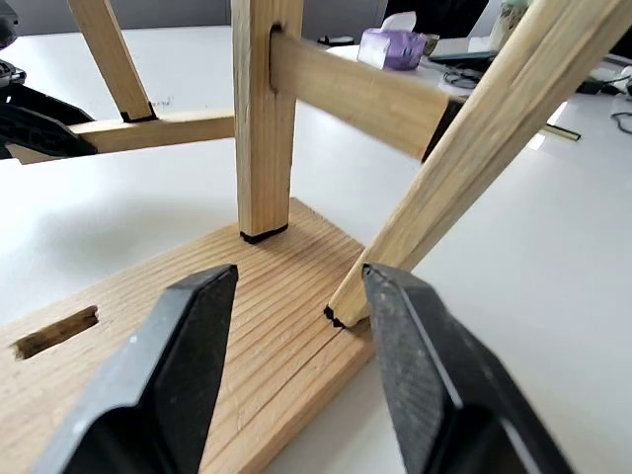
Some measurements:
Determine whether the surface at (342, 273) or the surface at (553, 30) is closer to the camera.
The surface at (553, 30).

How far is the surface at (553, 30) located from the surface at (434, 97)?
Roughly 0.040 m.

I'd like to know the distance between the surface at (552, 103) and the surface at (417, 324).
Roughly 0.078 m.

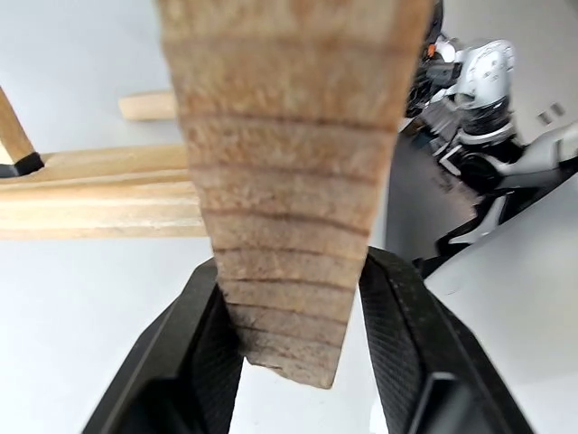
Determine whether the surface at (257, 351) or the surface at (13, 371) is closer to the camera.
The surface at (257, 351).

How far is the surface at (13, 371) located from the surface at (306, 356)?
Roughly 0.170 m.

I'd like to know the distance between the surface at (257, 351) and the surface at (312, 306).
Roughly 0.022 m.

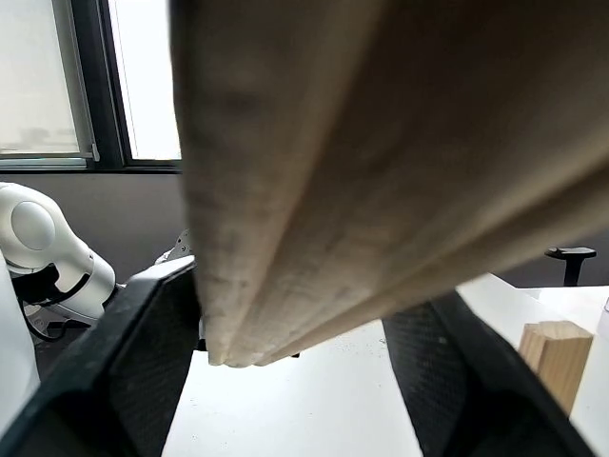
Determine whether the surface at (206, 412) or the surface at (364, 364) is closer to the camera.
The surface at (206, 412).

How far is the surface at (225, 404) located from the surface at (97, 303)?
Roughly 0.210 m.

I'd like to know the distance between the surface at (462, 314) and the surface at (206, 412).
Roughly 0.415 m.

